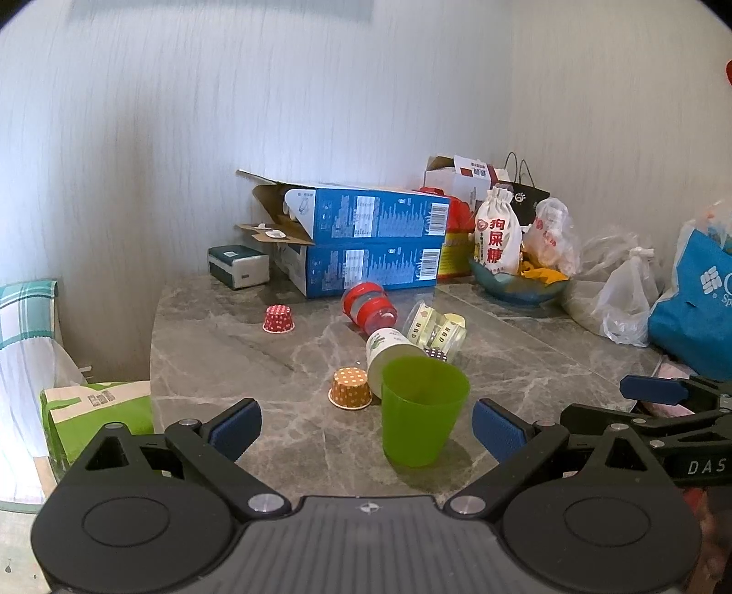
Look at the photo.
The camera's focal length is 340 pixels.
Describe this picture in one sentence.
A gripper's two dark jaws are in front of a grey marbled table holding a green cup, a white cup, jars, small polka-dot baking cups, boxes and plastic bags.
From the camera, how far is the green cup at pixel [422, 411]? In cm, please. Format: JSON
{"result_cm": 25.2}
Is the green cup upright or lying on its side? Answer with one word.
Upright
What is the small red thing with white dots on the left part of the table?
A paper baking cup
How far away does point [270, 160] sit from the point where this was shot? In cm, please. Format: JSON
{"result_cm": 71.6}
